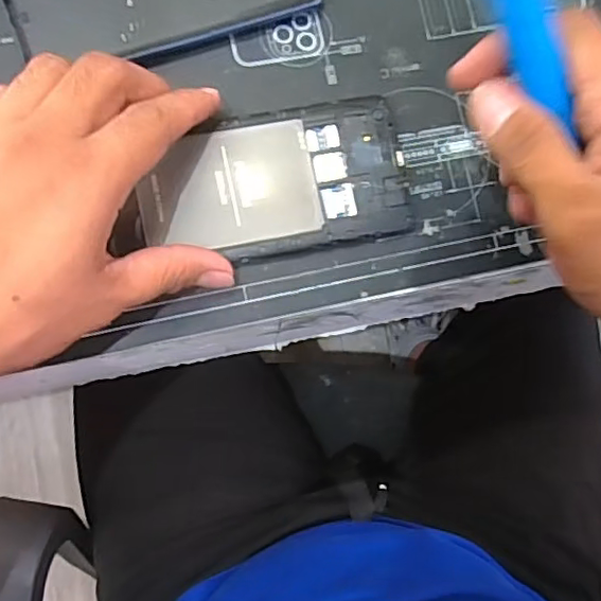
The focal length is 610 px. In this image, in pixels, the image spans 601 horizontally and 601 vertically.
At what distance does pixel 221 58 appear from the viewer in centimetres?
32.1

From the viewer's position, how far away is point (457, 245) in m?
0.311

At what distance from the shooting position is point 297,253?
1.005ft

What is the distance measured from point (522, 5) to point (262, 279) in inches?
6.30

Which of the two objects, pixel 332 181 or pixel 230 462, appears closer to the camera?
pixel 332 181

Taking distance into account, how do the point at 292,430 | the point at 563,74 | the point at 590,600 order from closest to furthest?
the point at 563,74 < the point at 590,600 < the point at 292,430

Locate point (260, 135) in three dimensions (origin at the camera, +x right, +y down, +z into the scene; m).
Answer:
(-0.018, -0.079, 0.309)

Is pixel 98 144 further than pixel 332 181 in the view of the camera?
No

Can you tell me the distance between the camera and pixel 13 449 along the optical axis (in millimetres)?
1049

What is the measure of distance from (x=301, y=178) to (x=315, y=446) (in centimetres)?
35.9

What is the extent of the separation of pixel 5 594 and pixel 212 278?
0.908 ft

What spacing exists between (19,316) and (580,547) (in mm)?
433

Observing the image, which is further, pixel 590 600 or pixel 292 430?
pixel 292 430

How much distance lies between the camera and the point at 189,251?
0.915ft

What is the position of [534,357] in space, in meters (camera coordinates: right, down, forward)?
(0.189, 0.047, 0.475)

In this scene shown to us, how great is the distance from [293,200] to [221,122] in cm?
5.2

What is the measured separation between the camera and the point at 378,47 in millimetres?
327

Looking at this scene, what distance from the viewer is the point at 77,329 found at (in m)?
0.247

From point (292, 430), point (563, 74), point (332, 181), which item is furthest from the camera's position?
point (292, 430)

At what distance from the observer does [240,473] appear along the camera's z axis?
0.477m

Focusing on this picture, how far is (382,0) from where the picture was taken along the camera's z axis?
0.330 m

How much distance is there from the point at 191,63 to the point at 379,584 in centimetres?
28.9

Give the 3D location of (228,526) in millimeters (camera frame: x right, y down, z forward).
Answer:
(-53, 171, 452)
